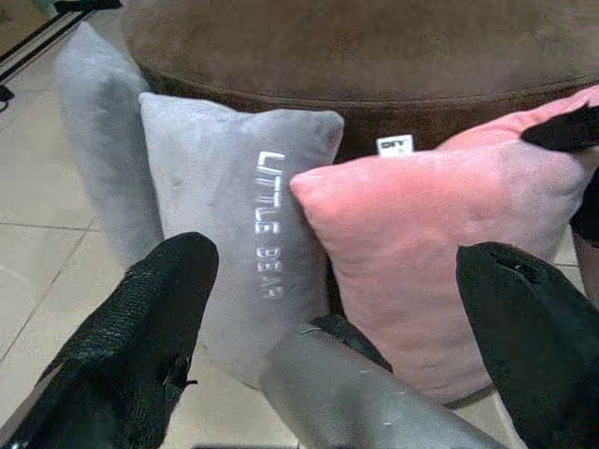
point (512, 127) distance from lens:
0.352 metres.
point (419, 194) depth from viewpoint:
0.331 metres.
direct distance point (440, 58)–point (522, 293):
0.324 metres.
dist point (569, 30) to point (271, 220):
0.305 metres.
